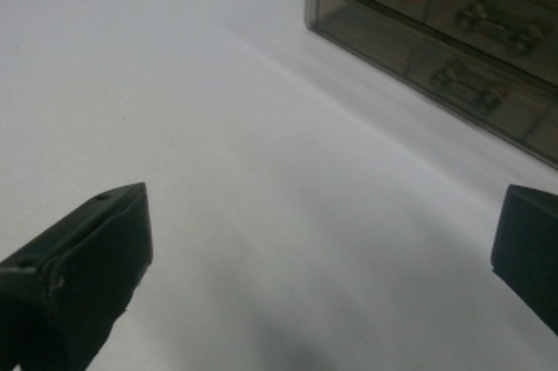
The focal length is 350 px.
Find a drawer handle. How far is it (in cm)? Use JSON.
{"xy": [521, 33], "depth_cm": 14.9}
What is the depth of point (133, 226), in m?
0.07
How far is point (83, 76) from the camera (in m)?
0.22
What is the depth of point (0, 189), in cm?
17.6
